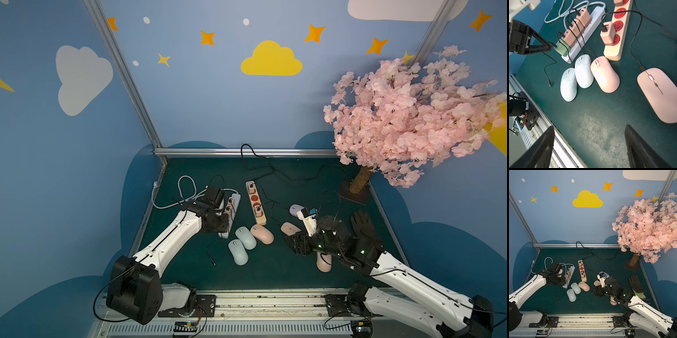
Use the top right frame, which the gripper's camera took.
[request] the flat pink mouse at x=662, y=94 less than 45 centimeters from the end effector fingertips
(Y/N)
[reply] Y
